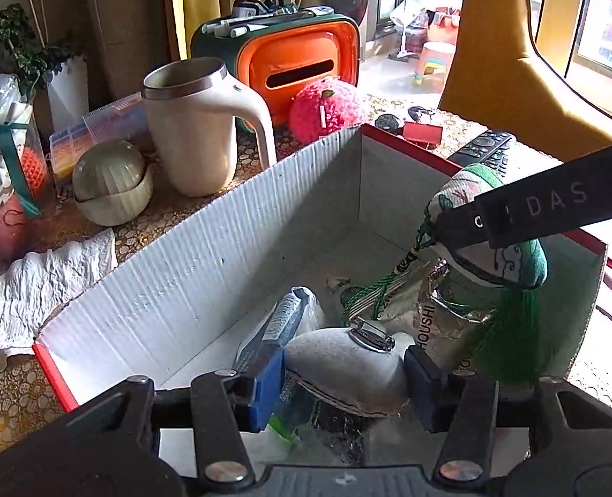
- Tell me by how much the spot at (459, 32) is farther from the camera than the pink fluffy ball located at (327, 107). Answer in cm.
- roughly 32.6 centimeters
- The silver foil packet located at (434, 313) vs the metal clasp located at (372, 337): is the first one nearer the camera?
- no
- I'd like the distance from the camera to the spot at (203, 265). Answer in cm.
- roughly 25.7 centimeters
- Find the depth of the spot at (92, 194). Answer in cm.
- roughly 35.5 centimeters
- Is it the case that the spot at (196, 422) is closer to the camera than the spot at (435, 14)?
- yes
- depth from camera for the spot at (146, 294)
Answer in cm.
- roughly 22.9 centimeters
